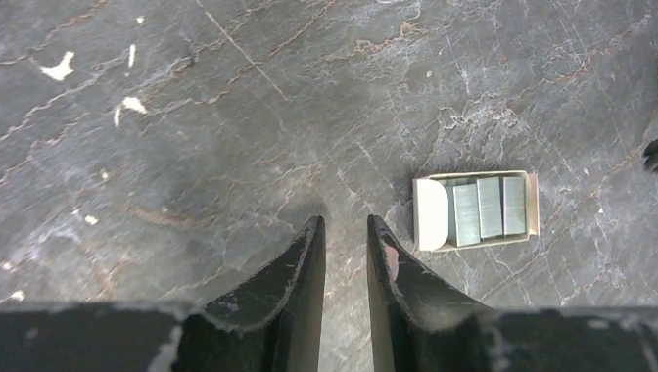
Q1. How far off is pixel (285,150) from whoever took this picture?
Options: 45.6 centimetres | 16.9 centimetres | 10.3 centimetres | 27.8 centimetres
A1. 16.9 centimetres

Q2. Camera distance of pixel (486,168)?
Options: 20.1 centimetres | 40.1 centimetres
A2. 20.1 centimetres

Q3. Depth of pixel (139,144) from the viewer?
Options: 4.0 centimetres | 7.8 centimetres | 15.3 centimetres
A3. 15.3 centimetres

